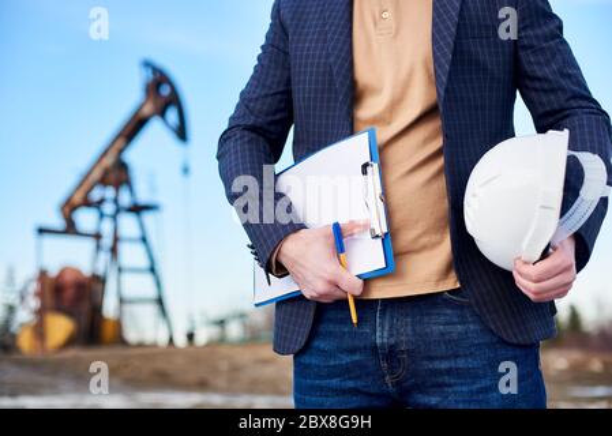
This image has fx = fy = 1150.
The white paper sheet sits 1.8 meters from the camera.
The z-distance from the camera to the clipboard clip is 1.7 meters.
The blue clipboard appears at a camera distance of 1.7 meters.
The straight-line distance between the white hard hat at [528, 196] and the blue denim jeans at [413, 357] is 0.3 meters.
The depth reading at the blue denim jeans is 1.7 meters.
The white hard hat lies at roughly 1.6 meters from the camera.
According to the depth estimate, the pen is 1.7 meters from the camera.
